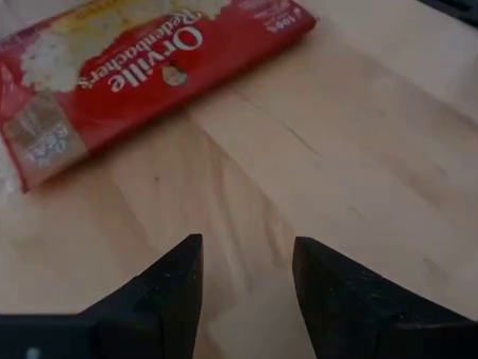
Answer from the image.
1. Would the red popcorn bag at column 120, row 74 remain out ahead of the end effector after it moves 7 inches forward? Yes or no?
no
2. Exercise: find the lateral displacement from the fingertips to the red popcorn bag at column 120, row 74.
left: 2.3 inches
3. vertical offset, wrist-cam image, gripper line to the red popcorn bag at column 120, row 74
up: 2.1 inches
